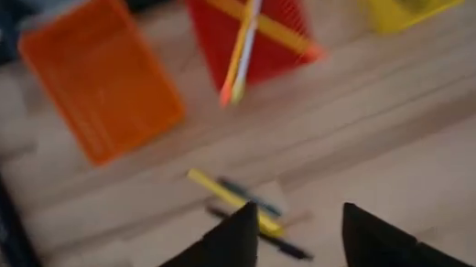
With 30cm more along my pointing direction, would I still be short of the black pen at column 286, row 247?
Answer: No
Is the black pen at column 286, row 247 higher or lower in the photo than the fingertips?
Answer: Lower
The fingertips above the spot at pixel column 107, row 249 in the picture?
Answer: Yes
